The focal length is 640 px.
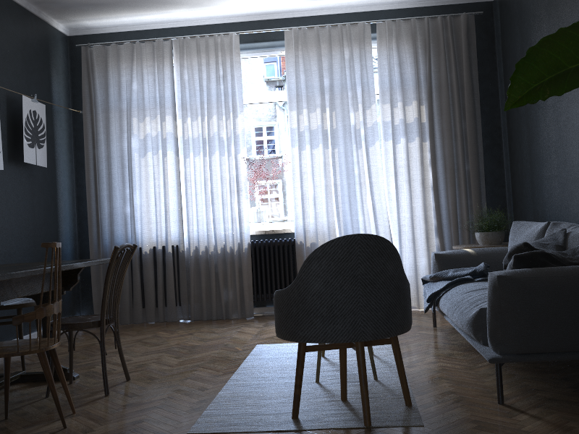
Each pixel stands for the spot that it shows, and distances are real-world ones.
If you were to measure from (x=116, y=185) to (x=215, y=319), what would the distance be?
5.39 feet

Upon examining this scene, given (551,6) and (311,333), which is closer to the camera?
(311,333)

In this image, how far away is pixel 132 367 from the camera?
4.25m

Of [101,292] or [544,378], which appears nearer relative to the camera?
[544,378]

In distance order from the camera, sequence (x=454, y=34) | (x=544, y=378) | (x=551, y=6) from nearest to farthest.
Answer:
(x=544, y=378)
(x=551, y=6)
(x=454, y=34)

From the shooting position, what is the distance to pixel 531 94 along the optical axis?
94cm

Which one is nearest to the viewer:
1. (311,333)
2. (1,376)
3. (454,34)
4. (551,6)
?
(311,333)

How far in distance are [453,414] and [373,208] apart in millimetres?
3391

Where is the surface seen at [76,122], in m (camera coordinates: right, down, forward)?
(-2.17, -0.97, 6.59)

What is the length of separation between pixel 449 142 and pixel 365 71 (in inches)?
41.1

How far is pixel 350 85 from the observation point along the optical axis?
6133 mm

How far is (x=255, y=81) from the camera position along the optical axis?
261 inches

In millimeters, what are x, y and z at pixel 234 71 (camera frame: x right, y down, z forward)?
(-531, -1419, 6228)

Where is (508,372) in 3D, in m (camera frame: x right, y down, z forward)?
(1.18, 0.84, 3.46)

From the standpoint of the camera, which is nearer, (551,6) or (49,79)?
(551,6)

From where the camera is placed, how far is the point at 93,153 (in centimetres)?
639

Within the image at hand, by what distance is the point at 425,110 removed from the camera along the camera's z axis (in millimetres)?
6076

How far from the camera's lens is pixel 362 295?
270 cm

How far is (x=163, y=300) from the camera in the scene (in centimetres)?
633

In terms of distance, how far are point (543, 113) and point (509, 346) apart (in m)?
2.59

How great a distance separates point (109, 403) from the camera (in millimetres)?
3367

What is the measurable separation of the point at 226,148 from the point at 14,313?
7.81 ft

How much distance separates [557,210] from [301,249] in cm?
242
